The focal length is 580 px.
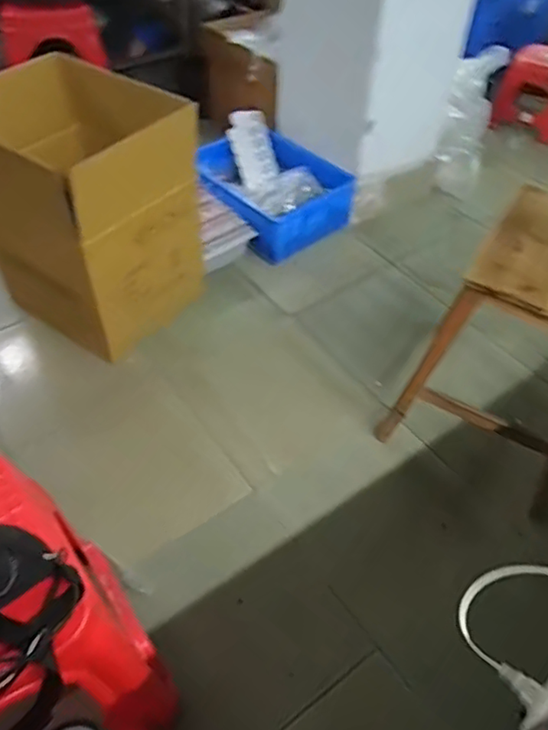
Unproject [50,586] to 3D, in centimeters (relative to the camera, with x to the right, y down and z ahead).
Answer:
(-25.5, 25.3, 66.3)

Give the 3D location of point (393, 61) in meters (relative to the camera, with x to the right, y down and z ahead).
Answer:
(0.307, -0.783, 1.499)

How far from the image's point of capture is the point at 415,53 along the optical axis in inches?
60.41

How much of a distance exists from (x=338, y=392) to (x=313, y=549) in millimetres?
411

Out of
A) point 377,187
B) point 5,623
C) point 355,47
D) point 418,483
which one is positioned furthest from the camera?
point 377,187

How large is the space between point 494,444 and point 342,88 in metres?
1.09

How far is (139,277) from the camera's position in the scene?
1382mm

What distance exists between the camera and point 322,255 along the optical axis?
1706 millimetres

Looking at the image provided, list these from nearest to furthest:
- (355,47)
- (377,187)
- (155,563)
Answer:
1. (155,563)
2. (355,47)
3. (377,187)

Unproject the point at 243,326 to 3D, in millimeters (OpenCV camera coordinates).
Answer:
(-74, -95, 1428)

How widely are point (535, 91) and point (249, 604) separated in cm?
198.6

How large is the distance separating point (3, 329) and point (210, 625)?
96.4 cm

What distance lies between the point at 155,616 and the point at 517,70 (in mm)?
2078

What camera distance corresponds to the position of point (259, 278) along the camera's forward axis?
167.2cm

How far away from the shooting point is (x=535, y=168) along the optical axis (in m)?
2.21

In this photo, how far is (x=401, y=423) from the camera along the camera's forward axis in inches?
52.40

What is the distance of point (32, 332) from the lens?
154.4 centimetres

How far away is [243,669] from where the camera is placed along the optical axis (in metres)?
0.98

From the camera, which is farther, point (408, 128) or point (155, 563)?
point (408, 128)

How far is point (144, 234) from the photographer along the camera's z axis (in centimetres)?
129.7

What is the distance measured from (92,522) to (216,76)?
142.5 cm

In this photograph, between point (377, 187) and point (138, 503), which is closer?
point (138, 503)

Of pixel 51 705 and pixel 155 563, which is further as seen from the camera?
pixel 155 563
